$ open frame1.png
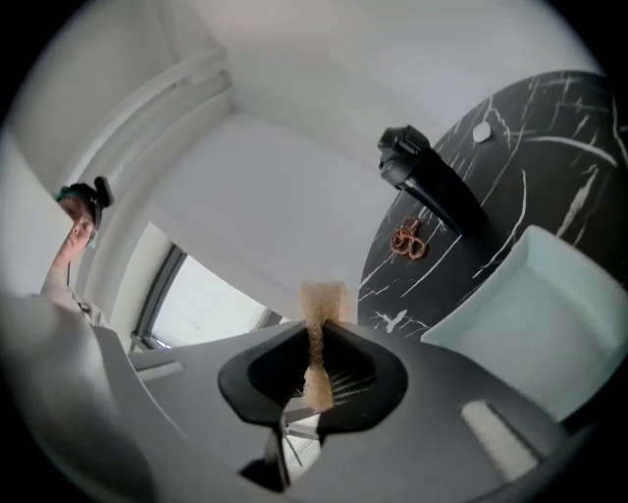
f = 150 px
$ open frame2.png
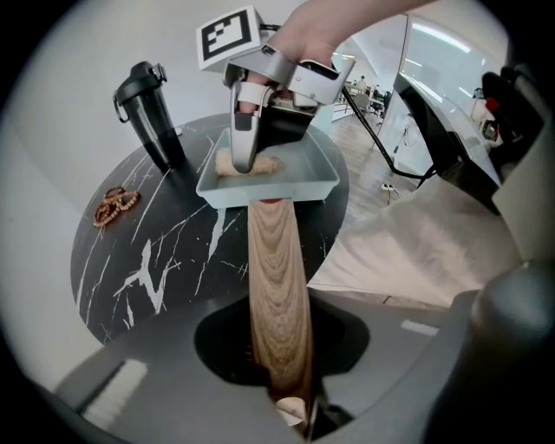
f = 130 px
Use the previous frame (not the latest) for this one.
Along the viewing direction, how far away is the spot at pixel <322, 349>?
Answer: Close to 3.8 in.
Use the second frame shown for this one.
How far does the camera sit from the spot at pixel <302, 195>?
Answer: Looks like 5.5 in.
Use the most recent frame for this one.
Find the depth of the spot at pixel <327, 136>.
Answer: 11.3 in.
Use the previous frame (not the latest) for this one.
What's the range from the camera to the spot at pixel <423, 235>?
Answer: I'd estimate 12.7 in.
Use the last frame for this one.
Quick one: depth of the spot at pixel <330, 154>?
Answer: Around 9.2 in.
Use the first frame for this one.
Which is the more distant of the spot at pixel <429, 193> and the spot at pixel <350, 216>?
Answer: The spot at pixel <350, 216> sits farther back.
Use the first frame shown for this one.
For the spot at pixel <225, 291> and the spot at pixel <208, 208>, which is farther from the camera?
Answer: The spot at pixel <225, 291> lies farther out.
